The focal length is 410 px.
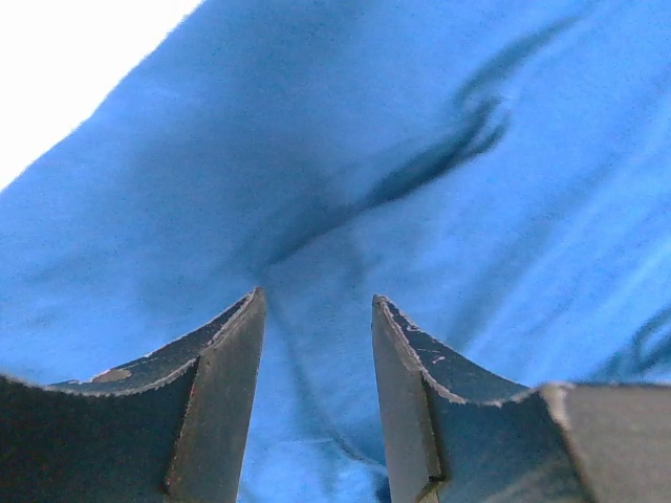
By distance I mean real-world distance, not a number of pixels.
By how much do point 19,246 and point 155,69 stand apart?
81 mm

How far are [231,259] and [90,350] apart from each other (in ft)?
0.227

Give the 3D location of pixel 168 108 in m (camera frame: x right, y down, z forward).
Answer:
(-0.059, -0.051, 0.144)

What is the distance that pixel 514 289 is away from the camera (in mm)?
211

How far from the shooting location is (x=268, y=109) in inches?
5.98

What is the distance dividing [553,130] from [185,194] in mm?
162

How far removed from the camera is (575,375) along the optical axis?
246 mm

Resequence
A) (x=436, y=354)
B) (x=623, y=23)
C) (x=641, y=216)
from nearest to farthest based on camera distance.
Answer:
1. (x=436, y=354)
2. (x=623, y=23)
3. (x=641, y=216)

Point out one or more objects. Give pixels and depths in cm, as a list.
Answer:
- navy cloth (420,126): 16.9 cm

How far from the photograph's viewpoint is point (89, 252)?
0.154m

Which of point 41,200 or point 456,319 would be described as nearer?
point 41,200

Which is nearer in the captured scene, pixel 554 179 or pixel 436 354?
pixel 436 354

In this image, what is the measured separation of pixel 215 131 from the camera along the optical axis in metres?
0.150

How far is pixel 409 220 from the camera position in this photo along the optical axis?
0.597 ft

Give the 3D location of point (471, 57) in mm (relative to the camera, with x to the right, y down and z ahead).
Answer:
(55, -79, 164)

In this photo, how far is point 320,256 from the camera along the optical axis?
177 millimetres

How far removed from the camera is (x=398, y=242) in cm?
18.5

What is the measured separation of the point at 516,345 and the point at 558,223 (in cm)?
7.0
